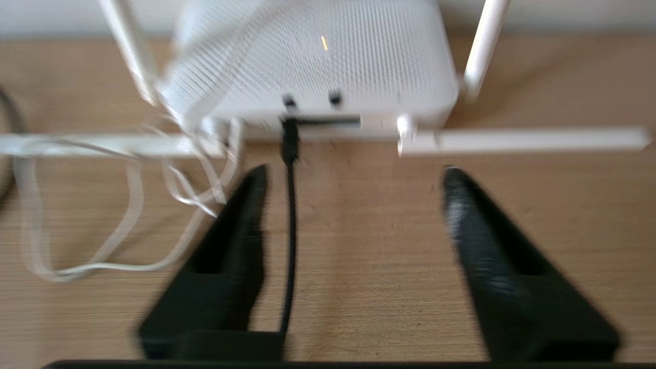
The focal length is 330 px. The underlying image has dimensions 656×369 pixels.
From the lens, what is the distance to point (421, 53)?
8.72 inches

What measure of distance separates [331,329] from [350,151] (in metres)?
0.118

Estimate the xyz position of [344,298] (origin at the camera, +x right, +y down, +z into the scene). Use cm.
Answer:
(1.0, 6.5, 19.8)

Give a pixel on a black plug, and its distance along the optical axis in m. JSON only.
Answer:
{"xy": [289, 140], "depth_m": 0.208}

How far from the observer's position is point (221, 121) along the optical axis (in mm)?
214

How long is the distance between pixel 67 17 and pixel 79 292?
26.0 centimetres

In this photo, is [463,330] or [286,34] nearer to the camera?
[463,330]

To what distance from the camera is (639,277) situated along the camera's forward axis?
19.9cm

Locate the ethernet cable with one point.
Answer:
(292, 221)

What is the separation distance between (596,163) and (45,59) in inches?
18.22

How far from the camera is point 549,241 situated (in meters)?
0.211

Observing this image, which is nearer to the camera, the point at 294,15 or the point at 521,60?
the point at 294,15

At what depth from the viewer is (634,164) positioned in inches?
9.26

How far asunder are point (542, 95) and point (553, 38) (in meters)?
0.077

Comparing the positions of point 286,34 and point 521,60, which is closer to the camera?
point 286,34

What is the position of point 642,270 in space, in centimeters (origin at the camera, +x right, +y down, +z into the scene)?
(19.4, 4.9, 20.0)

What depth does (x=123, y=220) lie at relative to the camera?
21.7 cm

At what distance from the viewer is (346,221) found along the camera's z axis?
0.712ft

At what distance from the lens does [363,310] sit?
7.69 inches
